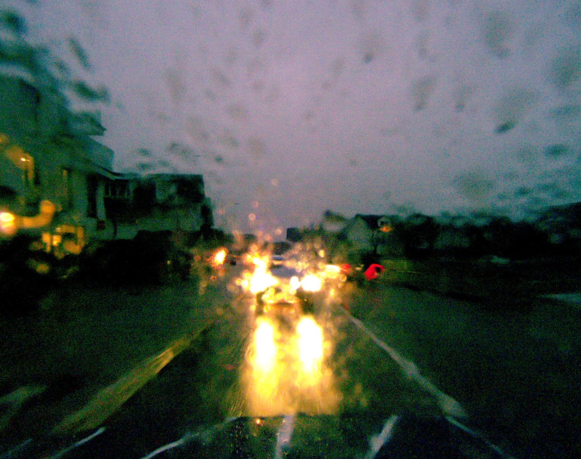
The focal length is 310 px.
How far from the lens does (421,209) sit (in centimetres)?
5553

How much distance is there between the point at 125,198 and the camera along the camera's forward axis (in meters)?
31.1

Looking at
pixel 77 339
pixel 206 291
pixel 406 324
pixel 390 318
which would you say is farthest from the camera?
pixel 206 291

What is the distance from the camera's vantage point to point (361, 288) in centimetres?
1465

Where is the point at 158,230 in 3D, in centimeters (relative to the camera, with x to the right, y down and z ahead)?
(-1317, 21, 3138)

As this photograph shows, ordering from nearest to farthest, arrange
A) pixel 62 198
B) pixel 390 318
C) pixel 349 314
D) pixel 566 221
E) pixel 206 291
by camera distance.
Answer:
1. pixel 390 318
2. pixel 349 314
3. pixel 206 291
4. pixel 62 198
5. pixel 566 221

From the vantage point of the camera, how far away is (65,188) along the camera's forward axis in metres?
17.6

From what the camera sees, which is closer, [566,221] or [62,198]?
[62,198]

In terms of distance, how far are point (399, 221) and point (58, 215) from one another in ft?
169

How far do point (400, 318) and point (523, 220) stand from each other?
47957 mm

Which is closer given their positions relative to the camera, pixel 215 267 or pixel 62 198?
pixel 62 198

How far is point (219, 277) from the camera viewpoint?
22804 mm

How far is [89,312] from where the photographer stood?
807cm

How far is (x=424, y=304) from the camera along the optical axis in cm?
964

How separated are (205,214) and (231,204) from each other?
386cm

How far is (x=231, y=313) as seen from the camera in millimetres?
8978

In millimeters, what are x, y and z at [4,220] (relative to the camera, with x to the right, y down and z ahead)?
(-10783, -316, 11851)

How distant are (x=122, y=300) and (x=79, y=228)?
1121cm

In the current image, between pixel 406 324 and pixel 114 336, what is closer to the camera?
pixel 114 336

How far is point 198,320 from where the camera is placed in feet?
25.8

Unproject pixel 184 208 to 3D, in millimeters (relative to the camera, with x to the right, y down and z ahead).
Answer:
(-10681, -1997, 31901)

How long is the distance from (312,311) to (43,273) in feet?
23.3

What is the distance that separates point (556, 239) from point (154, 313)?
48.8 metres
